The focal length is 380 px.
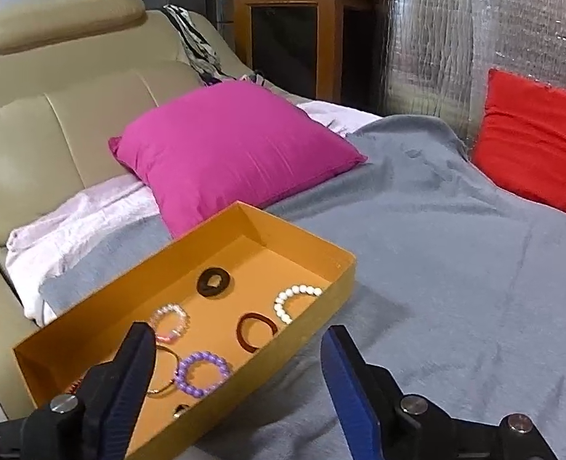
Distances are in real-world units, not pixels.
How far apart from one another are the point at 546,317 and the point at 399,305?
0.229 meters

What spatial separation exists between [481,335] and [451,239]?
222mm

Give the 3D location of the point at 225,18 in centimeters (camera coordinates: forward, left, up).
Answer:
(435.5, 68.2, 276.7)

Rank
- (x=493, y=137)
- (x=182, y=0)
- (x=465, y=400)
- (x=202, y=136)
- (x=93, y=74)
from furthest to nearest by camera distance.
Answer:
(x=182, y=0)
(x=493, y=137)
(x=93, y=74)
(x=202, y=136)
(x=465, y=400)

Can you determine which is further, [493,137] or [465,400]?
[493,137]

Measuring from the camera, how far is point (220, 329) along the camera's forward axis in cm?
42.5

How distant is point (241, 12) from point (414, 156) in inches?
33.02

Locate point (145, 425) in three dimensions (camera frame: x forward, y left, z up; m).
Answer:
(0.326, 0.132, -0.198)

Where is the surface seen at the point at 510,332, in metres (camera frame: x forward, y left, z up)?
(0.412, -0.296, -0.129)

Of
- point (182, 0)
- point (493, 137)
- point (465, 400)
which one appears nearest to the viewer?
point (465, 400)

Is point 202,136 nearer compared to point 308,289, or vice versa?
point 308,289

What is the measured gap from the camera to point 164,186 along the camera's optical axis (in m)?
0.589

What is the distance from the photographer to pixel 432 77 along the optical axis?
111.4cm

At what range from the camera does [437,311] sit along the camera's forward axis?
454 millimetres

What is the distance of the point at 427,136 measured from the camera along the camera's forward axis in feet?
2.797

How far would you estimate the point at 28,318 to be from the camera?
0.472m

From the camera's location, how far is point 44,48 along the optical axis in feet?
2.353

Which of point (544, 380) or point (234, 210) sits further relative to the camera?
point (234, 210)

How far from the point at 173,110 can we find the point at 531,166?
2.916ft

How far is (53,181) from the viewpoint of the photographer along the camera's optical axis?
66.2 cm

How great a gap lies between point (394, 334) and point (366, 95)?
106.8 centimetres

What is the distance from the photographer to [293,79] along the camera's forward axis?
121.6cm

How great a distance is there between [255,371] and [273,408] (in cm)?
4.3
